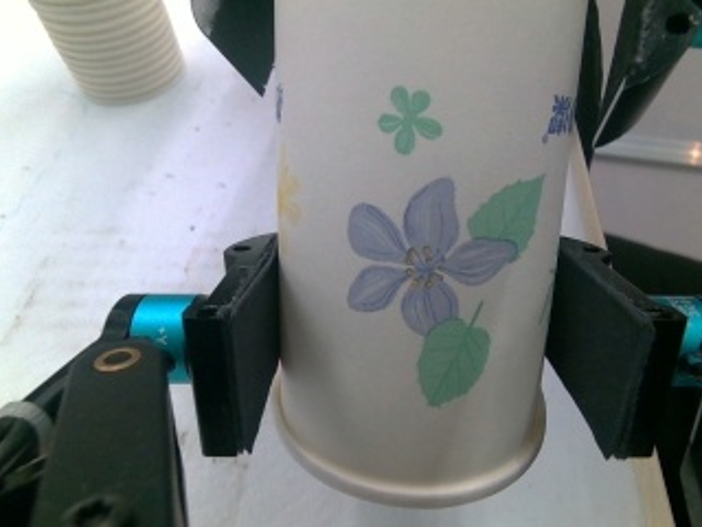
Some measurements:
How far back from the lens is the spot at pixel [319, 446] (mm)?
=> About 89 millimetres
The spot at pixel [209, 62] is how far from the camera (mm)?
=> About 344 millimetres
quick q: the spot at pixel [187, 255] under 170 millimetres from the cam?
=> No
